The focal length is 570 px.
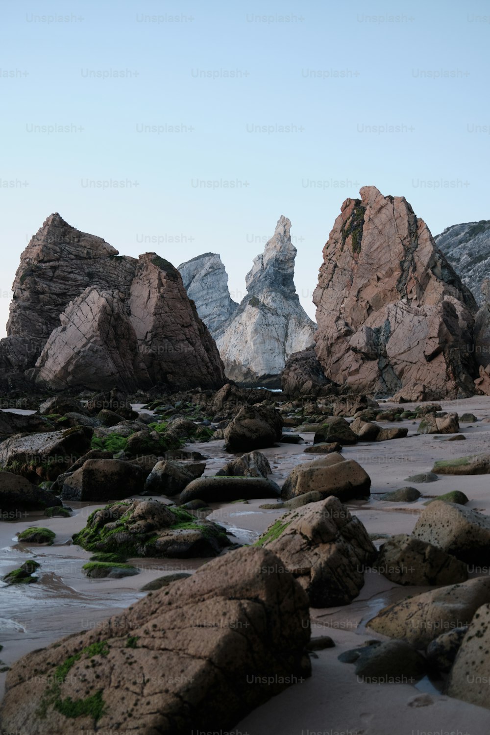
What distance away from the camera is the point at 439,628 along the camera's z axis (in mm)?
2869

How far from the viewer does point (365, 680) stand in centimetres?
256

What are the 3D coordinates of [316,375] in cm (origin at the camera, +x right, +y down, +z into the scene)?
(538, 57, 4303)

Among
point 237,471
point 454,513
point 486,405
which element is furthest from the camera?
point 486,405

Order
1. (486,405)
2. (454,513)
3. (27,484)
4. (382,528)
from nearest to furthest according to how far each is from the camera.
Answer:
(454,513)
(382,528)
(27,484)
(486,405)

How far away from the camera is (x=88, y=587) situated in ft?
13.7

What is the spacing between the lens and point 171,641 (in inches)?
96.7

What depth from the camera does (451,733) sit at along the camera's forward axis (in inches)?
84.7

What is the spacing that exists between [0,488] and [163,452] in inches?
179

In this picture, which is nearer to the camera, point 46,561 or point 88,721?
point 88,721

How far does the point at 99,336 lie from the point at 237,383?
4331 centimetres

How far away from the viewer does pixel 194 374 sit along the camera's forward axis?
141 feet

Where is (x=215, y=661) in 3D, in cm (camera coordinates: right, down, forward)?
(-12, 118, 230)

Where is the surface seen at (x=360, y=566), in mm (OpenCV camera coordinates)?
(804, 1379, 3980)

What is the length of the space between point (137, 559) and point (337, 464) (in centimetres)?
267

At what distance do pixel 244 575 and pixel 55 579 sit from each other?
2332 millimetres

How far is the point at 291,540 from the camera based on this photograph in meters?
3.96

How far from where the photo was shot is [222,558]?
285cm

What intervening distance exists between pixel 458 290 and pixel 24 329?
31.5 meters

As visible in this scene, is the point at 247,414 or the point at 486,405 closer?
the point at 247,414

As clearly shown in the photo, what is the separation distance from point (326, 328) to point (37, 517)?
41.4 metres

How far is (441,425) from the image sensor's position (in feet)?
41.5

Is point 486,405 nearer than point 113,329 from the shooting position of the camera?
Yes
